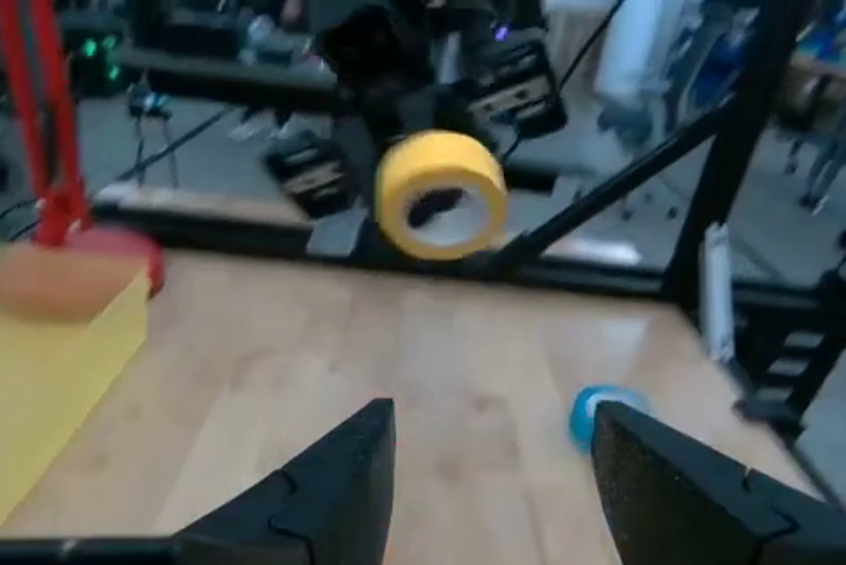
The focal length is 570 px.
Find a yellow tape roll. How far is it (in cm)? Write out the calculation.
Pixel: (440, 159)
Opposite edges: (377, 195), (506, 195)
Apparent span = 506 − 377 = 129 px
Actual span ≈ 6.0 cm
Depth = focal length × actual span / apparent span = 570 × 6.0 / 129 = 26.5 cm
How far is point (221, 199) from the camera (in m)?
0.74
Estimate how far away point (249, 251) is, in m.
0.64
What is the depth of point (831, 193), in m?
4.26
